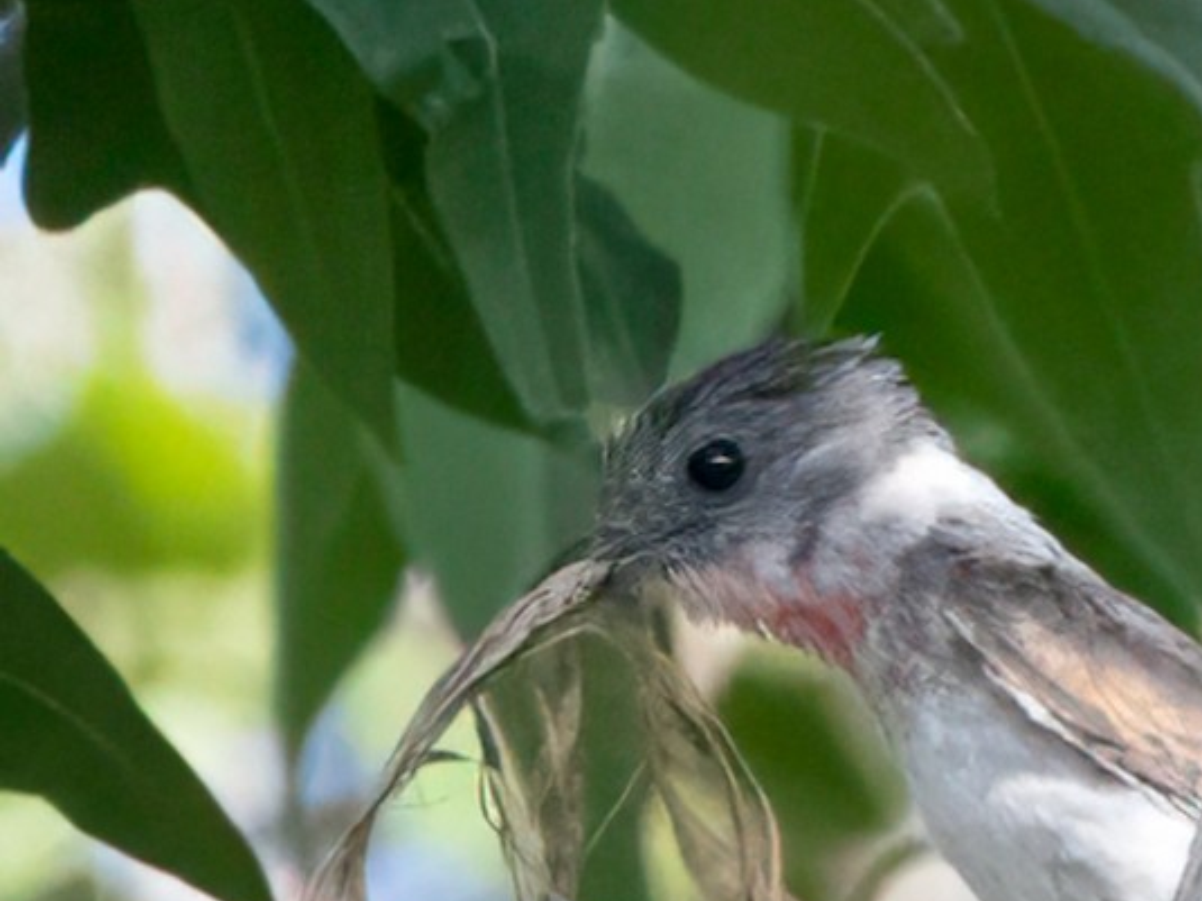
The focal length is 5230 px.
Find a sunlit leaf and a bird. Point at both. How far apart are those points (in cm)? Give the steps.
Sunlit leaf: at (326, 549), depth: about 74.0 cm
Bird: at (1025, 704), depth: about 66.9 cm
Difference across the image: about 10.1 cm
Depth difference = 74.0 - 66.9 = 7.1 cm
Straight-line distance = sqrt(difference across the image^2 + depth difference^2) = sqrt(10.1^2 + 7.1^2) = 12.3 cm
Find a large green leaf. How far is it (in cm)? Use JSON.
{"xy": [1104, 246], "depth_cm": 62.8}
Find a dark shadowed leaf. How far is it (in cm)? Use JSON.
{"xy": [268, 135], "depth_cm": 57.7}
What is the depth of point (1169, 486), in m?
0.618
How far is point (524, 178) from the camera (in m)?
0.536
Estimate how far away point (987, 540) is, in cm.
69.0
